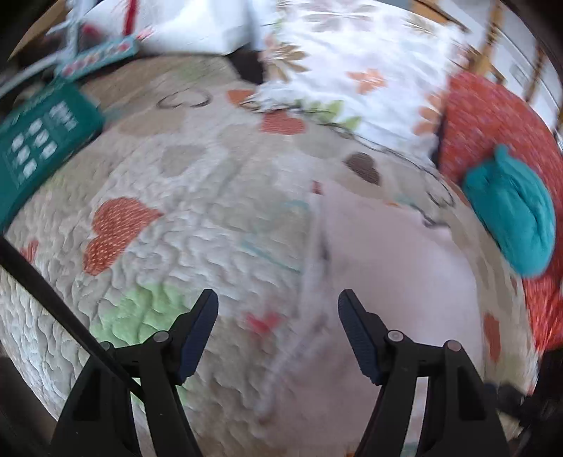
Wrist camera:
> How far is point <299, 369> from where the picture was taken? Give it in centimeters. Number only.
14.4
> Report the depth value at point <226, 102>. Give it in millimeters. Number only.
357
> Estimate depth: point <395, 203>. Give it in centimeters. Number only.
29.3
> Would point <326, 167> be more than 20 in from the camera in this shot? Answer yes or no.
No
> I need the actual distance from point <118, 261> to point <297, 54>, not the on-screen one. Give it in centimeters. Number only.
46.8
